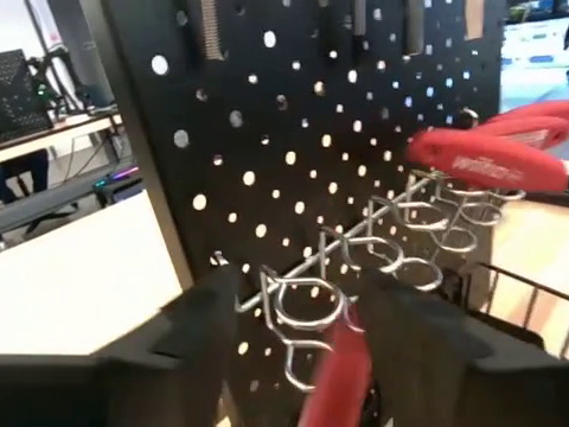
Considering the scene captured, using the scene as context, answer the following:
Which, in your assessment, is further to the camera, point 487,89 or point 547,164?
point 487,89

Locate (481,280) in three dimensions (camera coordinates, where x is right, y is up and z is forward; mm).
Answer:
(188, -64, 375)

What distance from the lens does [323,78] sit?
0.180 m

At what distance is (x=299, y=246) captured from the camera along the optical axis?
19.0 centimetres

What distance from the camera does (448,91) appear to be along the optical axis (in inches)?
10.43

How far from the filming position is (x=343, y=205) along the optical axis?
20.9 centimetres

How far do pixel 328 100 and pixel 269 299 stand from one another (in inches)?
3.89

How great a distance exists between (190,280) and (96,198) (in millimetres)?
2400

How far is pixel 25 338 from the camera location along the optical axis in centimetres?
52.7

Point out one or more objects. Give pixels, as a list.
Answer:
- silver ring holders [304,301]

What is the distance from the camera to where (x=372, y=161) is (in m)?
0.220

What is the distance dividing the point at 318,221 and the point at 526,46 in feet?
16.187

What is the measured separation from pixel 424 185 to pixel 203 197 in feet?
0.552

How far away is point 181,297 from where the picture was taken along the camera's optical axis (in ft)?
0.263

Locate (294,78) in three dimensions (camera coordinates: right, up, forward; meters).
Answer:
(0.004, 0.058, 0.167)

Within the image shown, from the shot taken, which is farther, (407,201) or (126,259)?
(126,259)

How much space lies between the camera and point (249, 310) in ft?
0.576

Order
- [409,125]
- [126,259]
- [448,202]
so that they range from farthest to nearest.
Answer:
[126,259]
[448,202]
[409,125]
